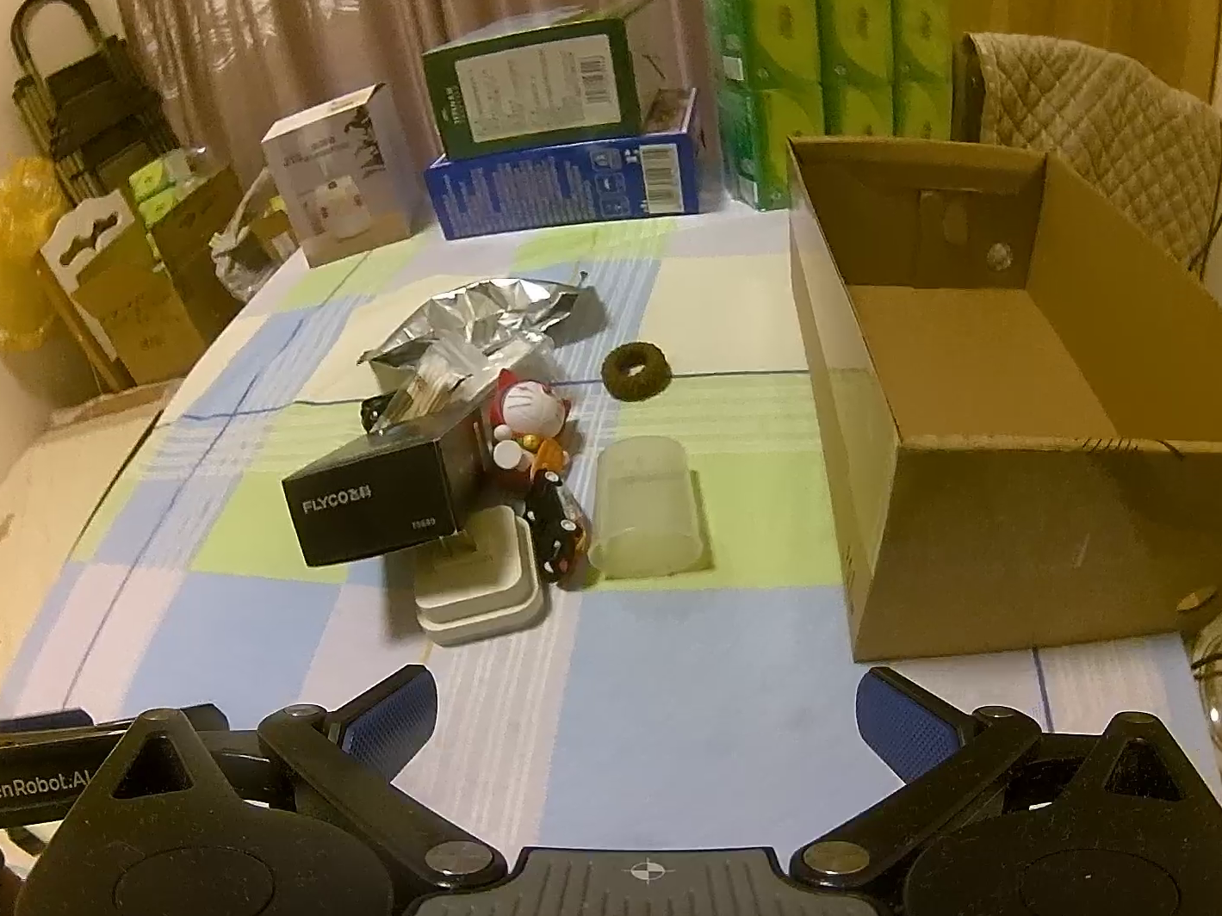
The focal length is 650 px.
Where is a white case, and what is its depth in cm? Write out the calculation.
Position in the image: (480, 580)
Opposite edges: (414, 596), (535, 559)
Size in the image = sqrt((535 - 414)^2 + (596 - 559)^2) = 127 px
Physical size: about 6.3 cm
Depth = focal length * physical size / size in the image = 650 * 6.3 / 127 = 32.2 cm
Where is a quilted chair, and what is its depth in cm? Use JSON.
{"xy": [1096, 138], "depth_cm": 53.8}
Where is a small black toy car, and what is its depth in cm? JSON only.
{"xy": [554, 529], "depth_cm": 32.1}
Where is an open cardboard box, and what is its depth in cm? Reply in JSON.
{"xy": [1055, 456], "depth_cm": 17.3}
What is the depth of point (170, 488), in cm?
43.6
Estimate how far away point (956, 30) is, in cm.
51.6
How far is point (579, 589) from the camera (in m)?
0.32
